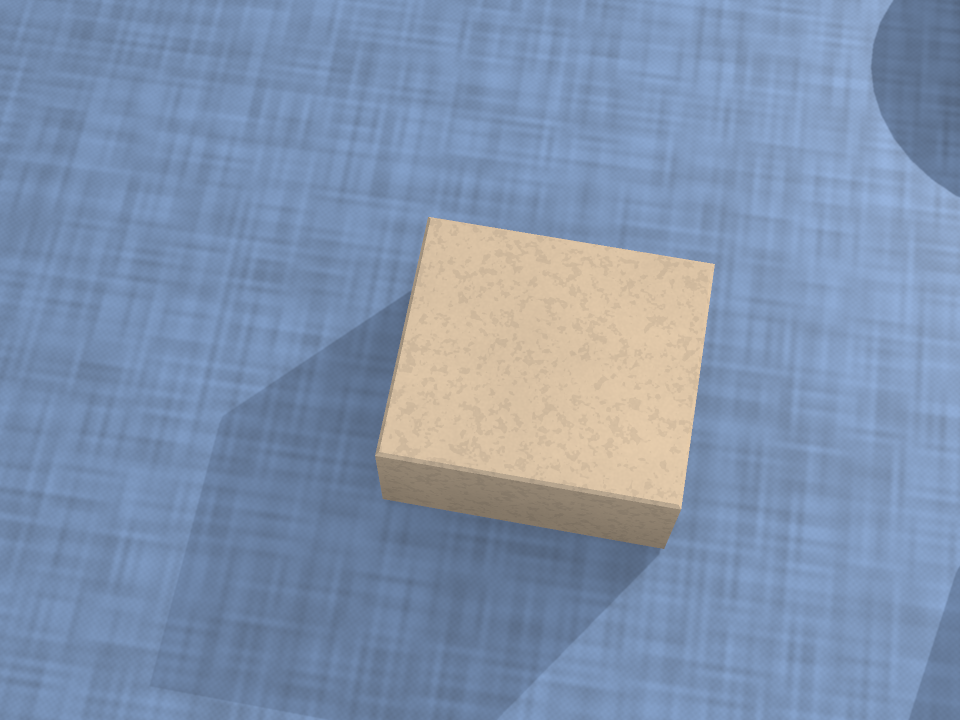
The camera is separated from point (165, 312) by 39 cm.
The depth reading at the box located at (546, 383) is 35 cm.
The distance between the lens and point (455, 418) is 34 cm.
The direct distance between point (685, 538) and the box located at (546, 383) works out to 6 cm.
